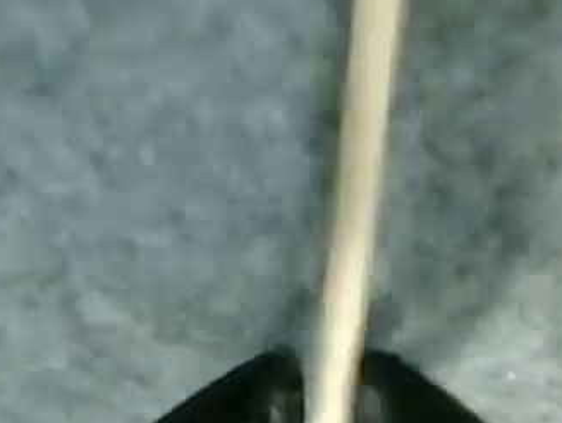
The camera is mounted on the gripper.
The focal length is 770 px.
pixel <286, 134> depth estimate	0.113m
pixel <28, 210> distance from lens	0.121m
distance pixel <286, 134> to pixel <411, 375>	0.040m
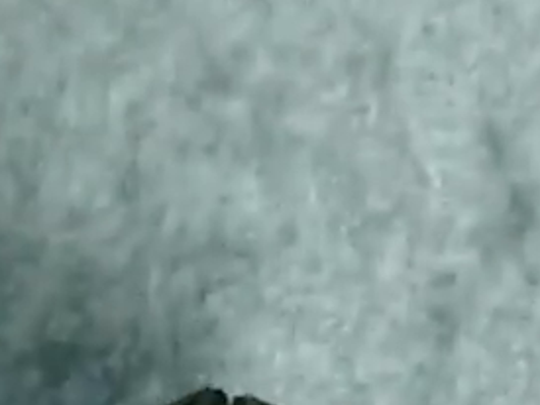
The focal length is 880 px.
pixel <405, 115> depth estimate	0.141m
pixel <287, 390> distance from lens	0.133m
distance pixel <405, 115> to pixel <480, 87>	0.013m
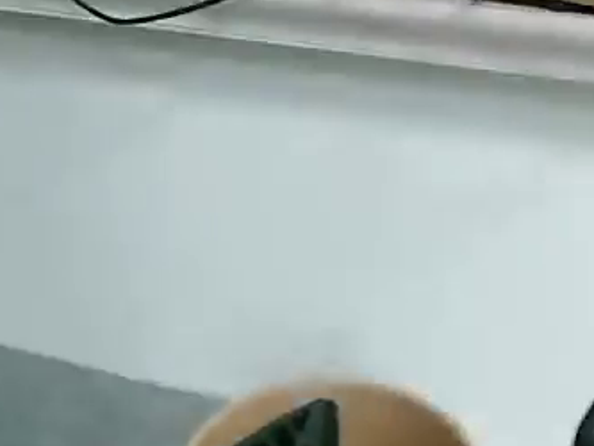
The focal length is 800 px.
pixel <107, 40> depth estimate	0.481m
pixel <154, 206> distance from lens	0.507m
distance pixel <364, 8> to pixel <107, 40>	0.165m
